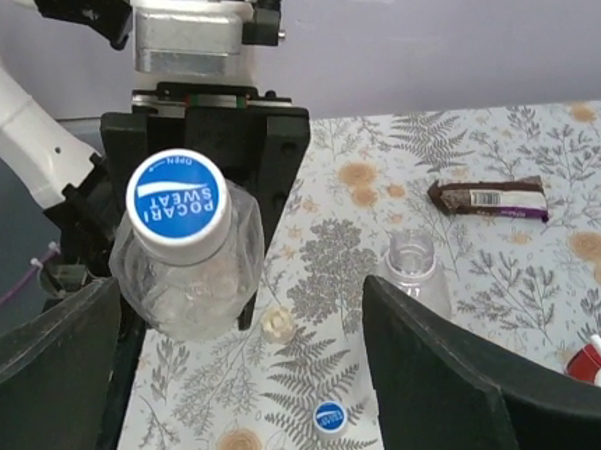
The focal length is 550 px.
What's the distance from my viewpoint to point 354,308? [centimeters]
~57.0cm
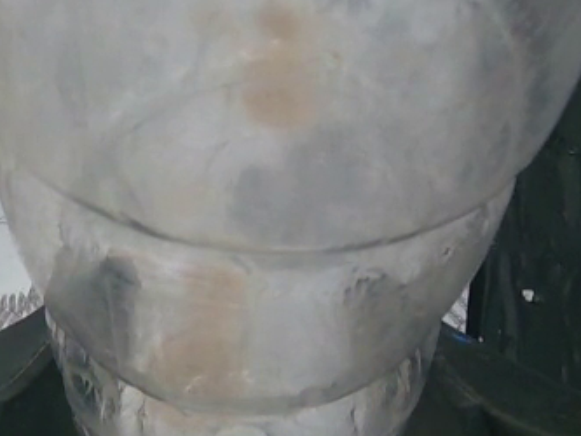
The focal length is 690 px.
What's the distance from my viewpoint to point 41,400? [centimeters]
~9.0cm
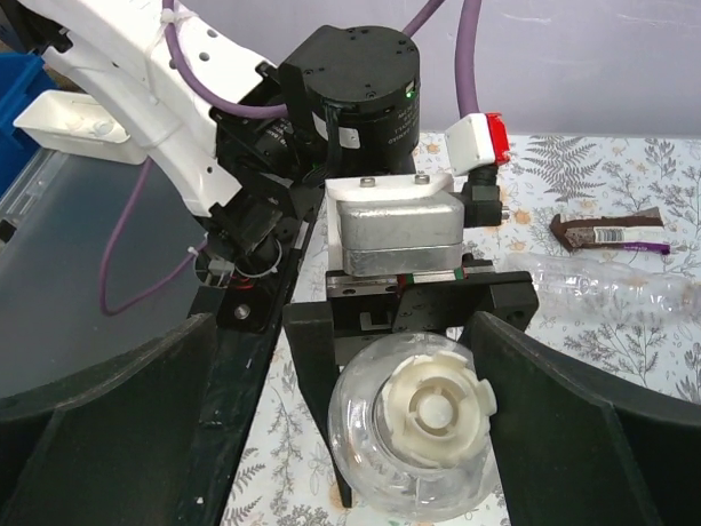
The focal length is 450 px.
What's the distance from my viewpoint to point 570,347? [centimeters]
~47.6cm
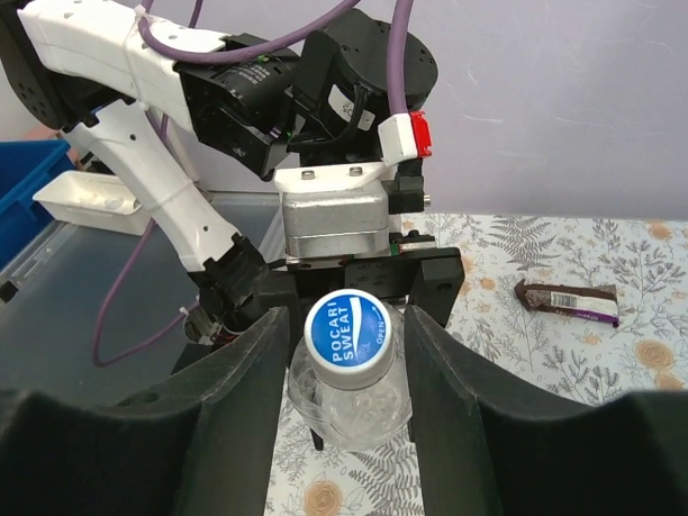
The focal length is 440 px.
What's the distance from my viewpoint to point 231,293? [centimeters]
~52.1cm
